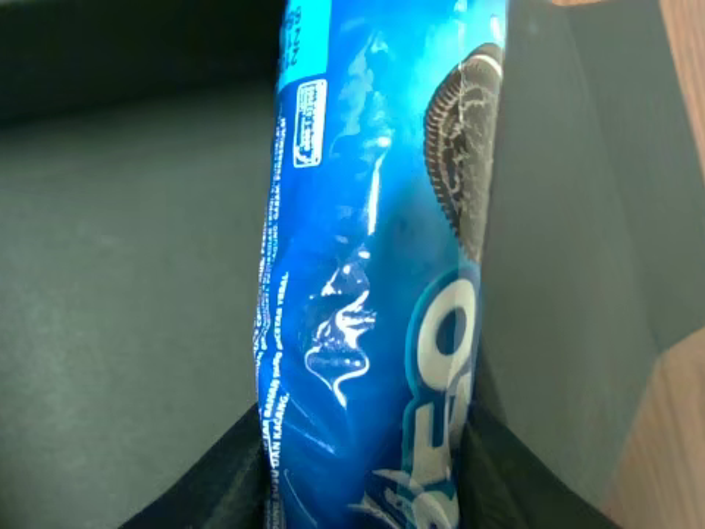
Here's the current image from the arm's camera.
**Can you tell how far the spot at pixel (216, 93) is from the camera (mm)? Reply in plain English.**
Along the camera's viewing axis, the spot at pixel (216, 93) is 183 millimetres out.

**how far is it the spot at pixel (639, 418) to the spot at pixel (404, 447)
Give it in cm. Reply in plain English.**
The 3D distance between the spot at pixel (639, 418) and the spot at pixel (404, 447) comes to 25.5 centimetres.

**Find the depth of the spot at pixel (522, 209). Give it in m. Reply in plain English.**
From the viewpoint of this photo, the spot at pixel (522, 209) is 0.239 metres away.

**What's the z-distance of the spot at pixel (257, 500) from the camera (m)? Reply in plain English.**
From the lens, the spot at pixel (257, 500) is about 0.079 metres away.

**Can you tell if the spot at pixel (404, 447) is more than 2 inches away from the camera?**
yes

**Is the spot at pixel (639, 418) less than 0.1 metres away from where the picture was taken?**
no

